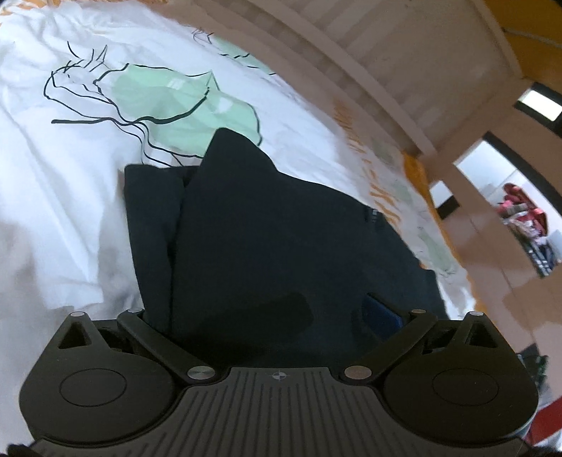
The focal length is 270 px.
Query: i need the depth for point (64, 179)
Round it. Answer in a sentence.
Result: Measured from the camera, point (64, 179) is 0.11 meters away.
Query: What's the camera depth reading for the white bed cover at (68, 195)? Round it. Answer in a sentence.
Result: The camera is separated from the white bed cover at (68, 195) by 0.11 meters.
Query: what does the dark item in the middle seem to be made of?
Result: soft fabric
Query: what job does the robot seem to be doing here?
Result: handling or folding clothes
Query: Point (505, 260) vs point (73, 327): is the first one farther from the camera? True or false?
Result: True.
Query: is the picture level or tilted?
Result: tilted
Query: Find the real distance, not the image one, between point (73, 327) and the white bed cover at (68, 195). Round it. Answer in a sentence.
Result: The actual distance between point (73, 327) and the white bed cover at (68, 195) is close to 0.08 meters.
